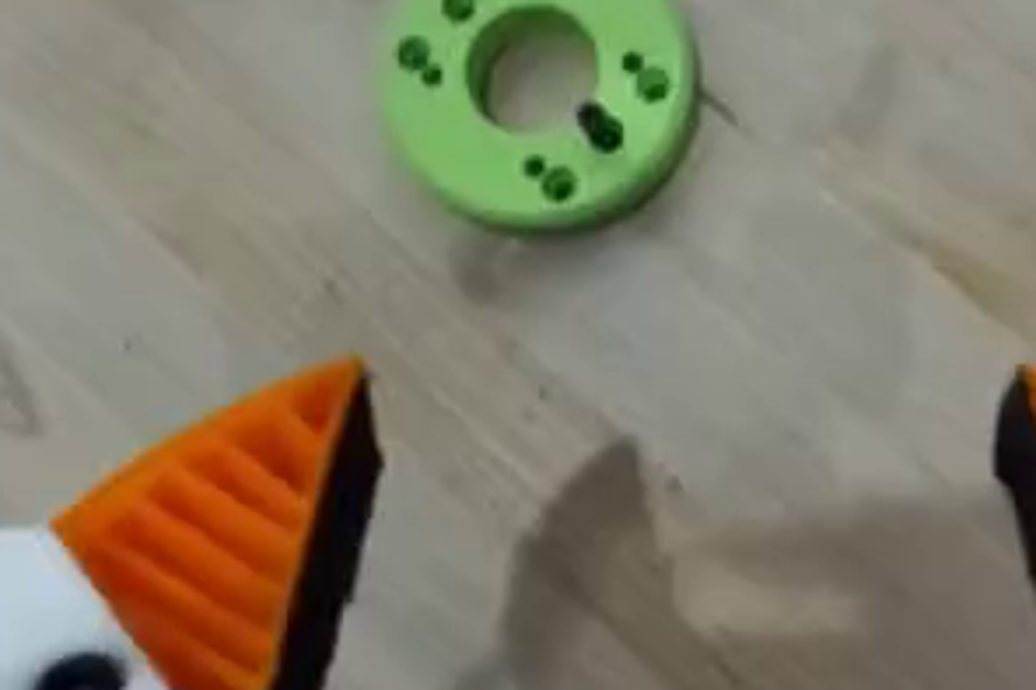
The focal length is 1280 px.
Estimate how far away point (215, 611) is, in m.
0.163
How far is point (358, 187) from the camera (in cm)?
37.7
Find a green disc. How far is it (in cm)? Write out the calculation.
Pixel: (561, 176)
Edges: (386, 77), (694, 77)
Size in pixels = 694 − 386 = 308 px
Actual size ≈ 8.7 cm
Distance = focal length × actual size / size in pixels = 1280 × 8.7 / 308 = 36.2 cm
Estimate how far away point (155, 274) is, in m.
0.378
